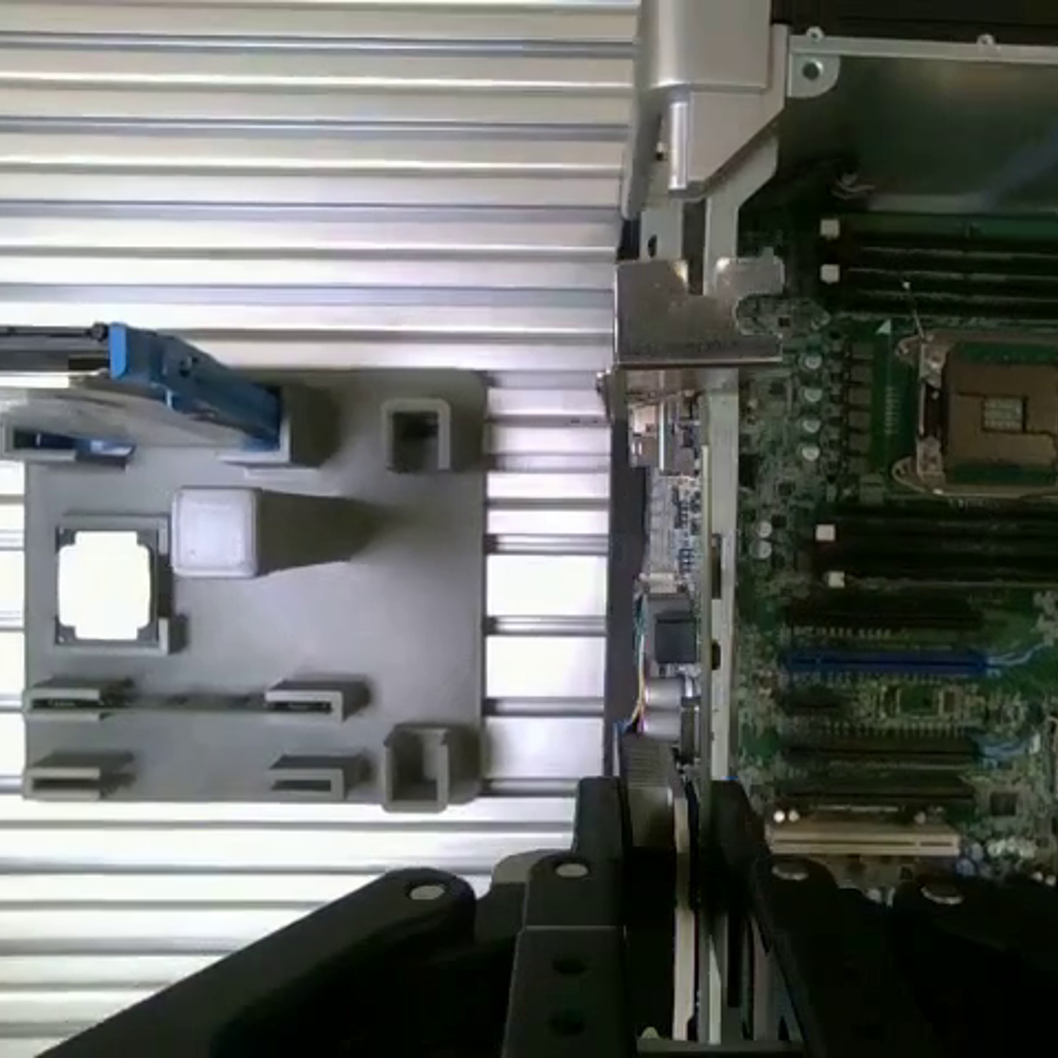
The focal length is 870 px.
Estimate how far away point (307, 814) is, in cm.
42.1
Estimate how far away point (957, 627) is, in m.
0.40
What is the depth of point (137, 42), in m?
0.41
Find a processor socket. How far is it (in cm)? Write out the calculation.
Pixel: (1006, 428)
Opposite edges: (998, 331), (998, 497)
Size in pixels = 497 - 331 = 166 px
Physical size: about 7.6 cm
Distance from the camera = focal length * physical size / size in pixels = 870 * 7.6 / 166 = 39.8 cm
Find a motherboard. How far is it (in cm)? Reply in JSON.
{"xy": [1021, 618], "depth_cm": 40.1}
